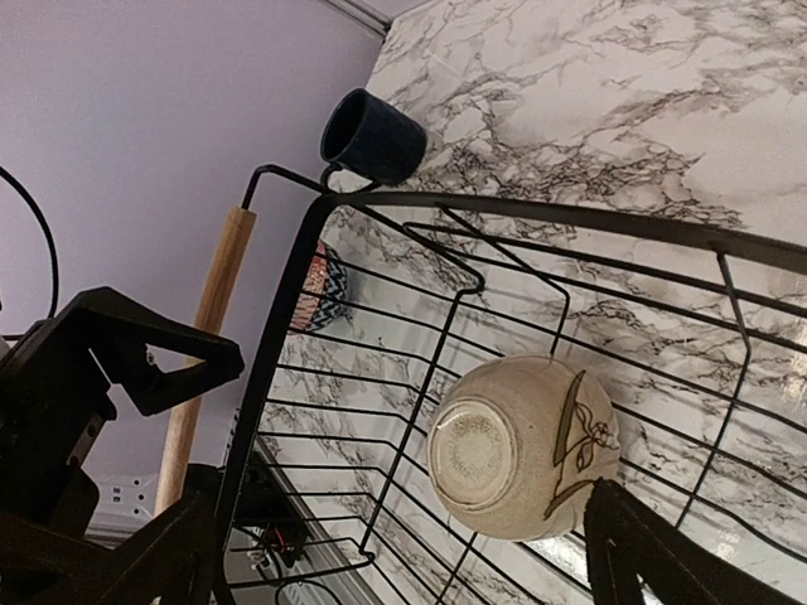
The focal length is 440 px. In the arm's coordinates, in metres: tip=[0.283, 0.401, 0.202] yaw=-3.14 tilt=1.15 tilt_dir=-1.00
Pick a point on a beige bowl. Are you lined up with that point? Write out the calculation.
Beige bowl: at (525, 431)
Going straight down, the gripper lands at: (652, 474)
Gap right in the image ≈ -0.034 m
Gap up in the image ≈ 0.031 m
Image right, in the arm's axes = (cos(yaw), sin(yaw)) = (cos(-3.14), sin(-3.14)) = (-1.000, -0.002)
Image up, in the arm's axes = (-sin(yaw), cos(yaw)) = (0.002, -1.000)
Move = gap right · image right + gap up · image up = -0.034 · (-1.000, -0.002) + 0.031 · (0.002, -1.000) = (0.034, -0.031) m
New position = tip + move = (0.283, 0.401) + (0.034, -0.031) = (0.317, 0.370) m
Distance to move = √(0.034² + (-0.031)²) = 0.046 m
Lined up (within 0.02 m)? 0.046 ≥ 0.02, so no
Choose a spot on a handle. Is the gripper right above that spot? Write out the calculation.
Handle: at (225, 267)
Going straight down, the gripper lands at: (652, 474)
Gap right in the image ≈ -0.156 m
Gap up in the image ≈ 0.132 m
Image right, in the arm's axes = (cos(yaw), sin(yaw)) = (cos(-3.14), sin(-3.14)) = (-1.000, -0.002)
Image up, in the arm's axes = (-sin(yaw), cos(yaw)) = (0.002, -1.000)
Move = gap right · image right + gap up · image up = -0.156 · (-1.000, -0.002) + 0.132 · (0.002, -1.000) = (0.156, -0.132) m
New position = tip + move = (0.283, 0.401) + (0.156, -0.132) = (0.439, 0.269) m
Distance to move = √(0.156² + (-0.132)²) = 0.204 m
Lined up (within 0.02 m)? 0.204 ≥ 0.02, so no
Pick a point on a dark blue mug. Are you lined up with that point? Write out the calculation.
Dark blue mug: at (373, 141)
Going straight down, the gripper lands at: (652, 474)
Gap right in the image ≈ -0.173 m
Gap up in the image ≈ 0.326 m
Image right, in the arm's axes = (cos(yaw), sin(yaw)) = (cos(-3.14), sin(-3.14)) = (-1.000, -0.002)
Image up, in the arm's axes = (-sin(yaw), cos(yaw)) = (0.002, -1.000)
Move = gap right · image right + gap up · image up = -0.173 · (-1.000, -0.002) + 0.326 · (0.002, -1.000) = (0.174, -0.326) m
New position = tip + move = (0.283, 0.401) + (0.174, -0.326) = (0.457, 0.075) m
Distance to move = √(0.174² + (-0.326)²) = 0.370 m
Lined up (within 0.02 m)? 0.370 ≥ 0.02, so no
